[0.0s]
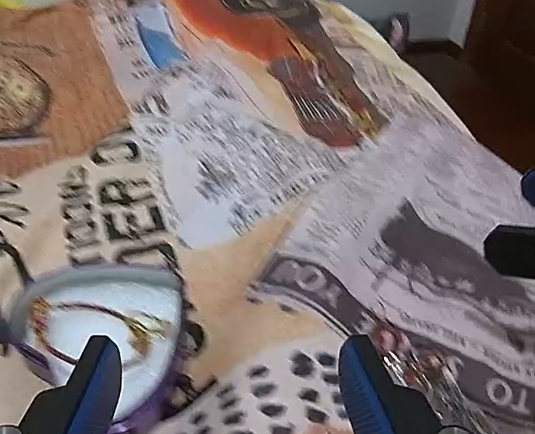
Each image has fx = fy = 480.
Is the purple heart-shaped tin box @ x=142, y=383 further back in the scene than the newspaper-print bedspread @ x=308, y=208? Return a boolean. false
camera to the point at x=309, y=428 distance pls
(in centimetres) 20.0
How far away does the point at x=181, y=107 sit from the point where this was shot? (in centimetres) 43.9
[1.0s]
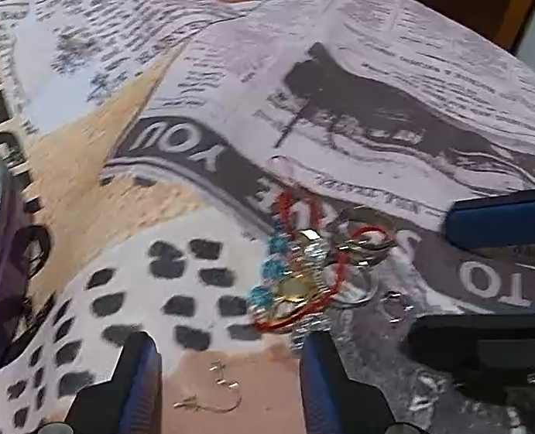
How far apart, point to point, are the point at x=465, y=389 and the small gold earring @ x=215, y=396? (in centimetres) 7.1
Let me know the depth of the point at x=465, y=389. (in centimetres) 12.2
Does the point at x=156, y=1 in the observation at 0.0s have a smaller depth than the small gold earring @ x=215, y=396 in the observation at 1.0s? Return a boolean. false
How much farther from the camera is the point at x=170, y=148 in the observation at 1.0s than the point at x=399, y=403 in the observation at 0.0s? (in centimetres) 8.7
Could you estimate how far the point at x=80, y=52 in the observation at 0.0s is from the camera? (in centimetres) 61.2
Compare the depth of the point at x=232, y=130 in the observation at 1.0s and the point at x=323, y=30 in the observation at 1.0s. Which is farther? point at x=323, y=30 in the observation at 1.0s
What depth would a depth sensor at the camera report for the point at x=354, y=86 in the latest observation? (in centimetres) 24.7
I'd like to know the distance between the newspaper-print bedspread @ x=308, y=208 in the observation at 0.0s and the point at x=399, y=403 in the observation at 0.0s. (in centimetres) 22.8
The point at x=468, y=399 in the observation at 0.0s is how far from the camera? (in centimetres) 21.3
